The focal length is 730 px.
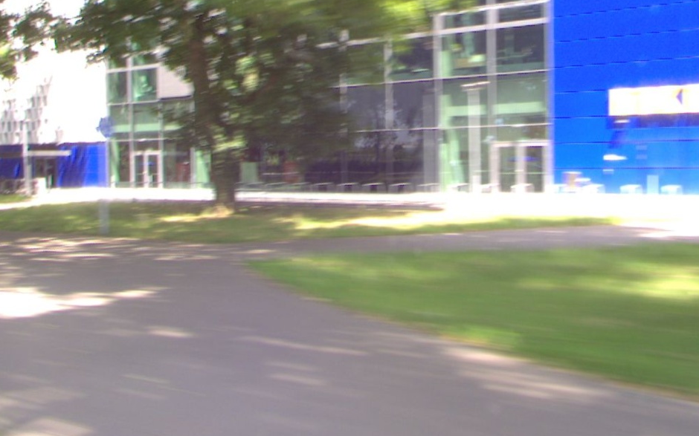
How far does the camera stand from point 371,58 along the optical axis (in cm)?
1592

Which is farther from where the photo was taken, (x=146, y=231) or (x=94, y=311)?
(x=146, y=231)

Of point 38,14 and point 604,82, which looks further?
point 604,82

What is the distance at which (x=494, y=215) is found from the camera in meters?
22.2

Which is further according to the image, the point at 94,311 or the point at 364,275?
the point at 364,275

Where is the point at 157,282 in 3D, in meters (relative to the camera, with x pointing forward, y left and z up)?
(10.68, 2.77, -0.89)

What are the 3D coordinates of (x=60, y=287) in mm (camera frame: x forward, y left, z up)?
(10292, 3997, -918)

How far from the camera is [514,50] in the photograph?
38427mm

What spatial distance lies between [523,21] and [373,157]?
9.60 m

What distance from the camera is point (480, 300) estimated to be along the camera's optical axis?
26.1 feet

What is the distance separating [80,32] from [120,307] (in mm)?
19675

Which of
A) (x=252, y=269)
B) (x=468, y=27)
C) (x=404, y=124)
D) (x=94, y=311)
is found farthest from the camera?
(x=404, y=124)

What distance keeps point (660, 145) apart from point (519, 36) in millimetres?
12129

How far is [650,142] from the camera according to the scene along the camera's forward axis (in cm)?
2853

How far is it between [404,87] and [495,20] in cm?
533

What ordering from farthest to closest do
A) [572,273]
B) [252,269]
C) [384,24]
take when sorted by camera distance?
1. [384,24]
2. [252,269]
3. [572,273]

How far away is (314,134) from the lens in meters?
25.9

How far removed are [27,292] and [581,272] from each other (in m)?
7.48

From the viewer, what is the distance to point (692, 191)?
27797 millimetres

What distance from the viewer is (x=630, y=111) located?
28.8 m

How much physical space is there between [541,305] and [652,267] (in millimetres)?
3505

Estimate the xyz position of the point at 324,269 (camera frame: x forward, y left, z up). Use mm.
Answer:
(11276, 371, -750)

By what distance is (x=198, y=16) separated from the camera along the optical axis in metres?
25.2
